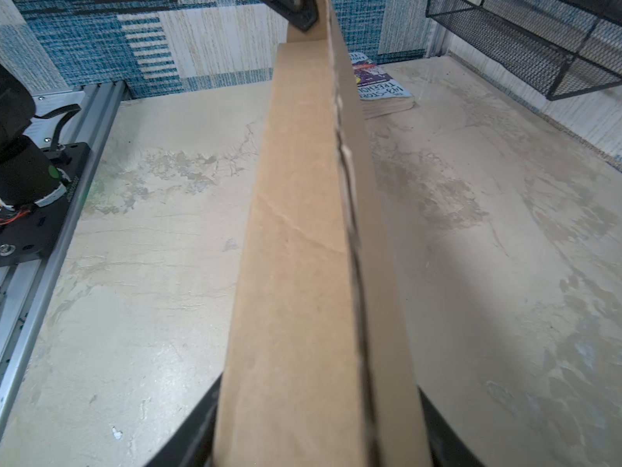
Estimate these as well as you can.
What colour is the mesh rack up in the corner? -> Black
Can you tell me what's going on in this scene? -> A long brown cardboard piece is right in front of the camera, above a pale, worn-looking surface, with dark gripper fingers just showing at the bottom. A metal rail with a black device sits on the left, while a paperback-like book and a mesh rack are further back. Behind it all is a blue and white patterned backdrop.
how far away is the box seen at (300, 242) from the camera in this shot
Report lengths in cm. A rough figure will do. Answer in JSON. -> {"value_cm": 9}
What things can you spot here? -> A cardboard piece, a book, a black mesh rack, a metal rail with a black device, and a patterned backdrop
